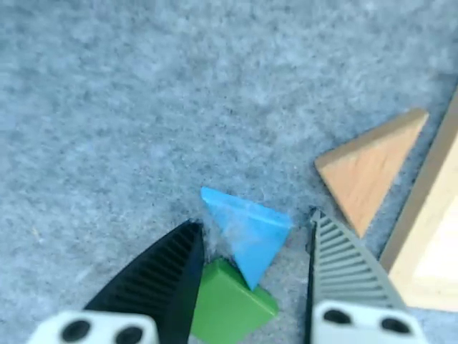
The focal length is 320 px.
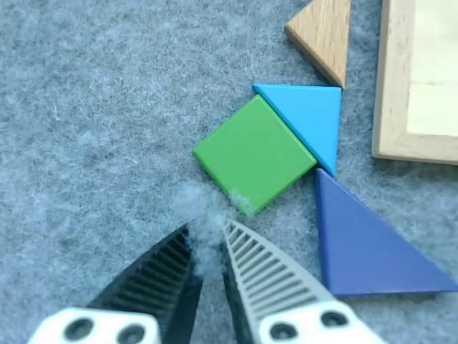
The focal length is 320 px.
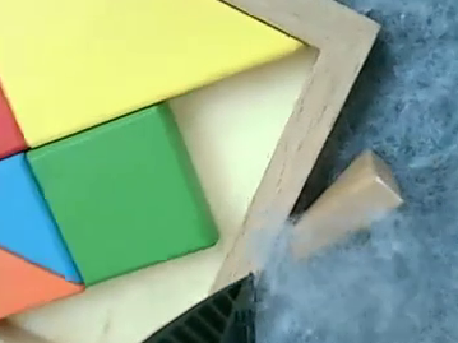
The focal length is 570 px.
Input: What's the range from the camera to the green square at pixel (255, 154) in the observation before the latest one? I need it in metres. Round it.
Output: about 0.12 m
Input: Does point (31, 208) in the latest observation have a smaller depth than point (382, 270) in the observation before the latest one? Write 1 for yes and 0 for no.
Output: 0
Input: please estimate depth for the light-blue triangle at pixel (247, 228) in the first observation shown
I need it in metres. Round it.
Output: about 0.12 m
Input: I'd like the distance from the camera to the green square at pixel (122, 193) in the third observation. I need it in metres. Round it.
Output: about 0.14 m
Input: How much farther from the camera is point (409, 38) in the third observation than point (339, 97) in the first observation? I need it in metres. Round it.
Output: 0.03 m
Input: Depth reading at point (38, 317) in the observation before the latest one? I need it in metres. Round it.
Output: about 0.13 m
